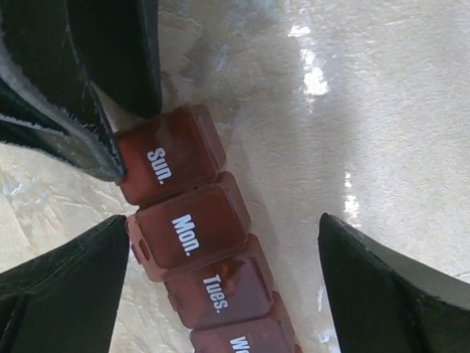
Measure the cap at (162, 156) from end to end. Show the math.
True size ≈ 3.6 cm
Opposite edges: (127, 169), (218, 136)
Size in pixels = √((218 − 127)² + (169 − 136)²) = 97 px
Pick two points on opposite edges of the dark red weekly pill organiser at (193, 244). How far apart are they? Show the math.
True size ≈ 4.0 cm
Opposite edges: (168, 291), (264, 254)
Size in pixels = √((264 − 168)² + (291 − 254)²) = 103 px
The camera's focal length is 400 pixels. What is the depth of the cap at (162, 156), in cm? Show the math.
Depth = focal length × true size ÷ size in pixels = 400 × 3.6 ÷ 97 = 14.8 cm
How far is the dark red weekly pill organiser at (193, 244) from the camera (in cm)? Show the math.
Depth = focal length × true size ÷ size in pixels = 400 × 4.0 ÷ 103 = 15.5 cm
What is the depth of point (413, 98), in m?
0.151
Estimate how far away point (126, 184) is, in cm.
14.6
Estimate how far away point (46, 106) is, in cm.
8.1
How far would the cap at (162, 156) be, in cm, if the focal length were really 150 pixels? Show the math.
Depth = focal length × true size ÷ size in pixels = 150 × 3.6 ÷ 97 = 5.6 cm
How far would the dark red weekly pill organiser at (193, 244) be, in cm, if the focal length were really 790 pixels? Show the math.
Depth = focal length × true size ÷ size in pixels = 790 × 4.0 ÷ 103 = 30.7 cm
